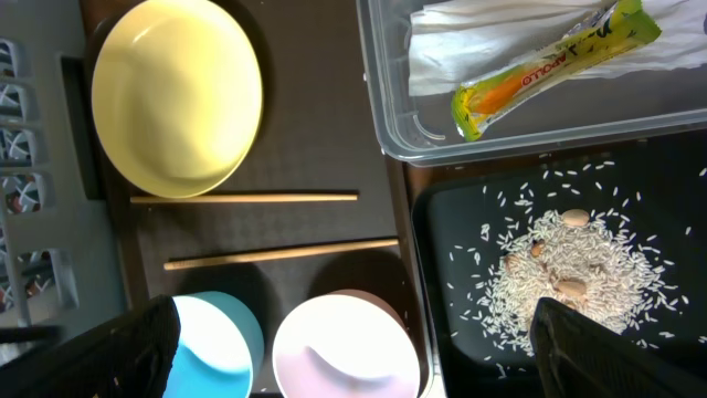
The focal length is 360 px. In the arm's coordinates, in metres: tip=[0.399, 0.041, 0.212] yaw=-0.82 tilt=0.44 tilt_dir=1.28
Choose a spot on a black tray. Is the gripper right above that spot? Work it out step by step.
Black tray: at (658, 166)
Where the gripper would land: (409, 225)
Gap right in the picture: about 0.180 m
Gap up in the picture: about 0.049 m
Picture right, in the arm's axes = (cos(yaw), sin(yaw)) = (cos(-0.82), sin(-0.82)) = (0.682, -0.731)
Picture up, in the arm's axes = (-sin(yaw), cos(yaw)) = (0.731, 0.682)
Move = gap right * picture right + gap up * picture up = 0.180 * (0.682, -0.731) + 0.049 * (0.731, 0.682) = (0.159, -0.098) m
Target = tip + move = (0.399, 0.041) + (0.159, -0.098) = (0.558, -0.057) m
Length of the move = sqrt(0.159^2 + (-0.098)^2) = 0.187 m
Lined up (within 0.02 m)? 0.187 >= 0.02, so no
